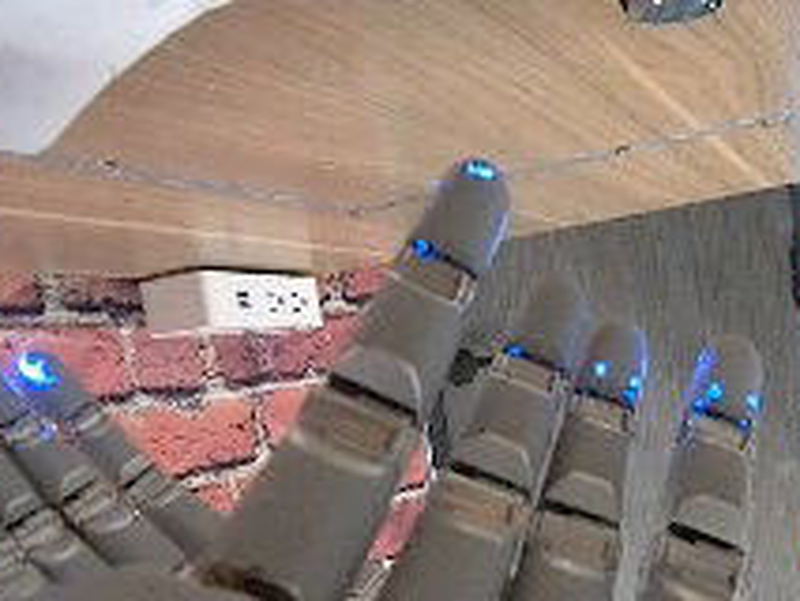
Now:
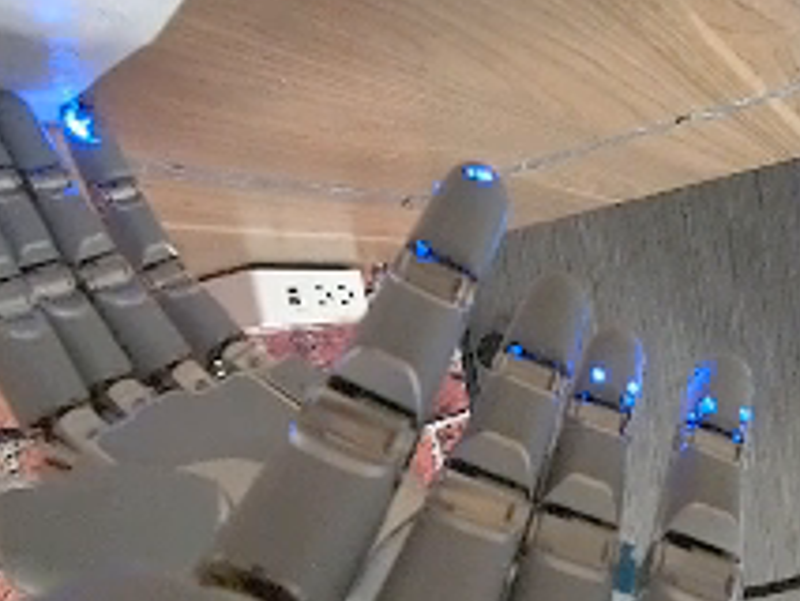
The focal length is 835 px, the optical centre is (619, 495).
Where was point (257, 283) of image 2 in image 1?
[206, 285]
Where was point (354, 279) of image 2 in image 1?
[308, 287]
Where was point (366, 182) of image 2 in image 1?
[309, 191]
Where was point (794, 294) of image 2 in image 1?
[759, 324]
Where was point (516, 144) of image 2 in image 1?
hidden
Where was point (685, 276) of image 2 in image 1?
[651, 302]
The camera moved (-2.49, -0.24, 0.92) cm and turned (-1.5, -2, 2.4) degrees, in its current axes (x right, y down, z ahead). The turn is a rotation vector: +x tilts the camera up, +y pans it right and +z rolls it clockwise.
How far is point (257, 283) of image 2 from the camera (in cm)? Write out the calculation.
In image 1: (206, 285)
Lens distortion: small, but non-square pixels can throw off triangulation
Depth by eye ≈ 67.4 cm
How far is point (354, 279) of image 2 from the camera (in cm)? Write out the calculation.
In image 1: (308, 287)
Lens distortion: small, but non-square pixels can throw off triangulation
Depth by eye ≈ 78.2 cm
